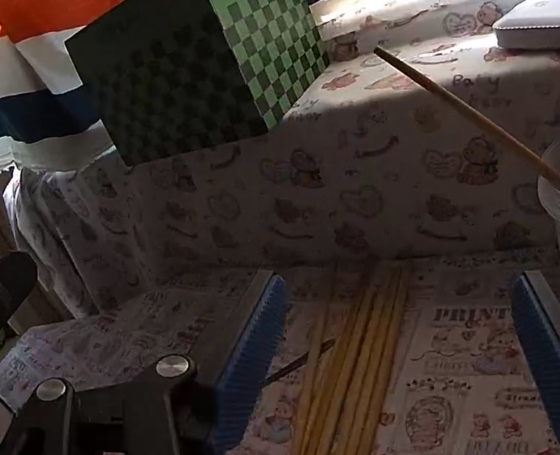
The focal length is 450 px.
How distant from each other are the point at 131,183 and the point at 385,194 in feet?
0.899

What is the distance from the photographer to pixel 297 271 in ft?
1.362

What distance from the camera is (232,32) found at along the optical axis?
27.8cm

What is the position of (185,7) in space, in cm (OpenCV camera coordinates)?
(-7.1, -14.2, 27.1)

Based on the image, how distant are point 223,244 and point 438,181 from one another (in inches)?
9.08

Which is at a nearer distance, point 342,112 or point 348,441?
point 348,441

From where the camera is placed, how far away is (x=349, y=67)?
1.188 ft

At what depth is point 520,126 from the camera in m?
0.247

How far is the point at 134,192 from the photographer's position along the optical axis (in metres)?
0.462

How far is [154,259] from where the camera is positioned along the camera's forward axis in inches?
20.02

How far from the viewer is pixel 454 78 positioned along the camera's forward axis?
25.2 centimetres

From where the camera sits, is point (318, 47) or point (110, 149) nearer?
point (318, 47)

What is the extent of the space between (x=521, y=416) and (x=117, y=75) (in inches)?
14.73

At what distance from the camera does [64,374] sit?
1.470ft

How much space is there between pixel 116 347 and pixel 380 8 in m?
0.430

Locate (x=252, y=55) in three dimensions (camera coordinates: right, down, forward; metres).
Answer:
(-0.023, -0.118, 0.297)

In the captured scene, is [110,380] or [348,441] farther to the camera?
[110,380]

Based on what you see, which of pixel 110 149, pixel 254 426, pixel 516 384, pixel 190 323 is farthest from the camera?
pixel 110 149

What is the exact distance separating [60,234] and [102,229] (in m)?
0.086

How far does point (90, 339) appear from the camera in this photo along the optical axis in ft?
1.591

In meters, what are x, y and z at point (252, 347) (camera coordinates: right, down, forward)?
(-0.007, 0.027, 0.099)

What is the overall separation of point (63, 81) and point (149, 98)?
7.22 inches

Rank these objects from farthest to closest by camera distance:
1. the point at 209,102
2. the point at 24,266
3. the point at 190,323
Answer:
1. the point at 190,323
2. the point at 209,102
3. the point at 24,266
